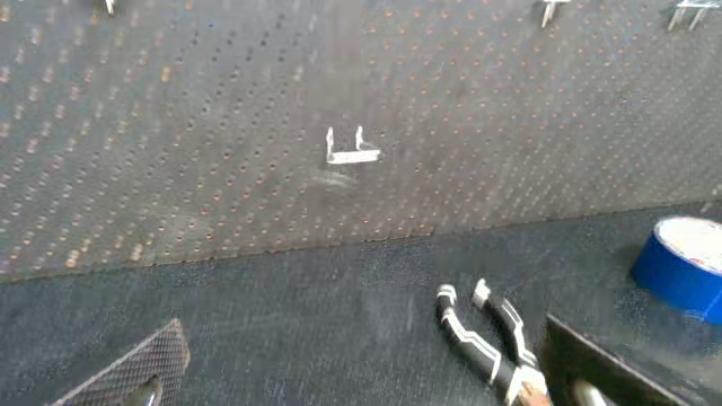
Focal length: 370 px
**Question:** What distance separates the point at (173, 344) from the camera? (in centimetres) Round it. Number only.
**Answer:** 9

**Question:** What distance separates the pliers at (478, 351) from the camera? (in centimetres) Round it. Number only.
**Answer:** 26

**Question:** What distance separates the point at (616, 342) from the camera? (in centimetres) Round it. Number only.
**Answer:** 29

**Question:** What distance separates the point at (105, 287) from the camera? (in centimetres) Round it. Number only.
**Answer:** 32

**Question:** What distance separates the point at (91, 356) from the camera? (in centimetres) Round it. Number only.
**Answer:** 26

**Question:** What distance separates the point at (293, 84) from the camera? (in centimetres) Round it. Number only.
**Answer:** 31

